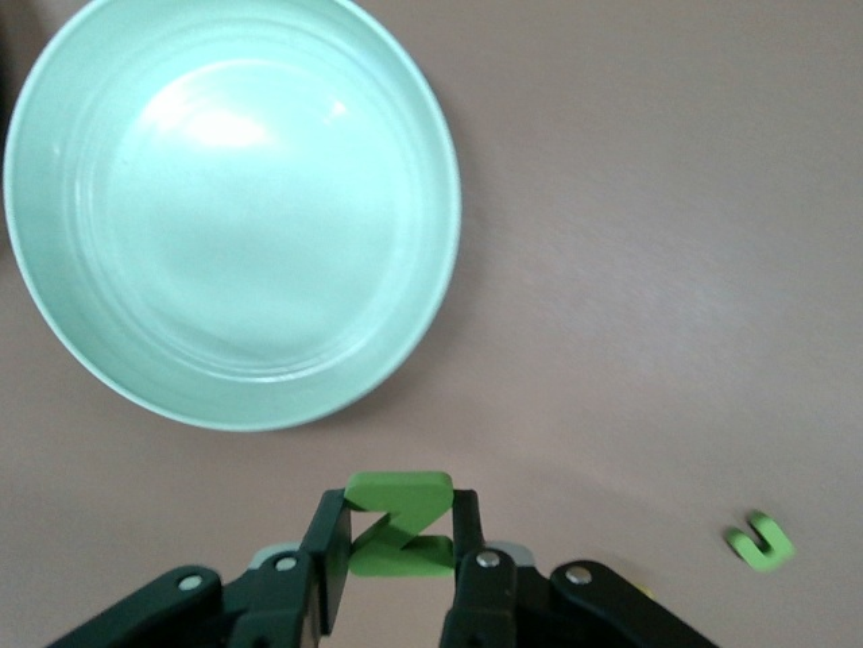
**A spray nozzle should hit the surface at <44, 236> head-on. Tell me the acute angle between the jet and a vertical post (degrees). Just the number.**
48

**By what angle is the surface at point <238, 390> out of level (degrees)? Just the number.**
35

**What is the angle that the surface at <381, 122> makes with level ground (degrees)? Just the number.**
23

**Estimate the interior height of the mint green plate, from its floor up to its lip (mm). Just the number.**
23

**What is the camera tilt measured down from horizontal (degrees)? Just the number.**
82

